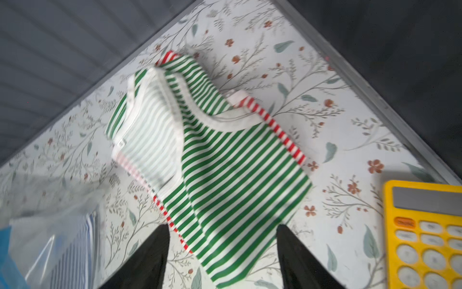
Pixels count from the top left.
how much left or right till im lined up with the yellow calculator Right by 20.0 centimetres.
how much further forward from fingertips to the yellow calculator Around 6.3 centimetres.
